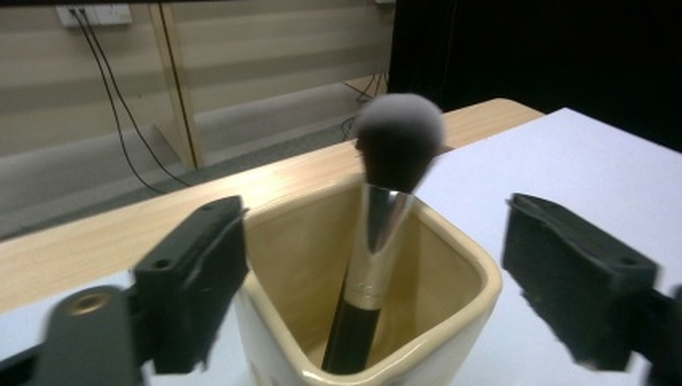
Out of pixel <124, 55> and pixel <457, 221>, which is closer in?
Pixel <457, 221>.
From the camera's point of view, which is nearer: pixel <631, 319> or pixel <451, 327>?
Pixel <631, 319>.
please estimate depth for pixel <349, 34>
Roughly 156.9cm.
